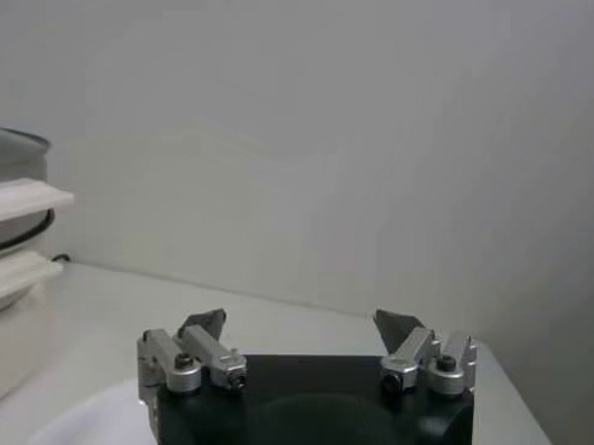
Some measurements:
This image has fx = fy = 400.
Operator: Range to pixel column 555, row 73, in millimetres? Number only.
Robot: 480
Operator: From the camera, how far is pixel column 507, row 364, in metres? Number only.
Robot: 0.586
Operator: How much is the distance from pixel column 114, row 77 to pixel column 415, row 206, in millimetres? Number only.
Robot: 461
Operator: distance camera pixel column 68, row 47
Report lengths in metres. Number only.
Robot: 0.555
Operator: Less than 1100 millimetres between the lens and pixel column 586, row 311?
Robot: yes
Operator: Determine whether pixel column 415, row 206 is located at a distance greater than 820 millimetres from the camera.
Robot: no
